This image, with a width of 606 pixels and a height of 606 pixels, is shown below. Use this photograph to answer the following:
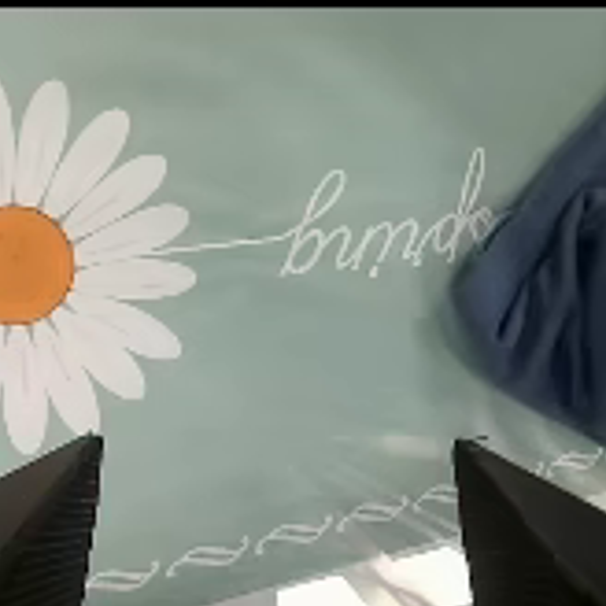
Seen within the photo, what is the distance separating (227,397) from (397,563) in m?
0.105

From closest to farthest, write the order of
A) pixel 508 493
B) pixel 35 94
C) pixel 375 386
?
pixel 508 493 → pixel 35 94 → pixel 375 386

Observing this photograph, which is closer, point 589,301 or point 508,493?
point 508,493

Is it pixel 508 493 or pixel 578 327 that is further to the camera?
pixel 578 327

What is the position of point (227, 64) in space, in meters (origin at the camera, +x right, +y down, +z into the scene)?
(-0.026, -0.082, 0.307)

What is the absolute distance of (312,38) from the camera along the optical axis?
320 millimetres

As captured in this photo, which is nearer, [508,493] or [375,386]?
[508,493]

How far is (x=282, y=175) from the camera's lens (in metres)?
0.319

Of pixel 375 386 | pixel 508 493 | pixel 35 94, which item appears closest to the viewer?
pixel 508 493

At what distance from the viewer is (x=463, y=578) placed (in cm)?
37.3

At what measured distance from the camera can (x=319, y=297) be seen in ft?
1.083

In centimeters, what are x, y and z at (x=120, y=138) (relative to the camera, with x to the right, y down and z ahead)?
(-6.0, -5.4, 29.2)

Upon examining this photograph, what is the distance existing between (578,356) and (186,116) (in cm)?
19.3

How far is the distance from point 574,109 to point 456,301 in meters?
0.098

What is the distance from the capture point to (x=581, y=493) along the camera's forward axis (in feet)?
1.312

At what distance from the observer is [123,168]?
293 mm

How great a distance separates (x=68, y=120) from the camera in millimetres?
284

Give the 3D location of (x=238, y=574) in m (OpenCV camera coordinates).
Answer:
(-0.024, 0.101, 0.326)

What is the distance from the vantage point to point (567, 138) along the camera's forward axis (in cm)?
37.6

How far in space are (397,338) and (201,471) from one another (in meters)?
0.092

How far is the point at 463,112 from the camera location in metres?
0.352

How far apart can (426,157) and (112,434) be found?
15.8 centimetres

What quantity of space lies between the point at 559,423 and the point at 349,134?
16.0cm
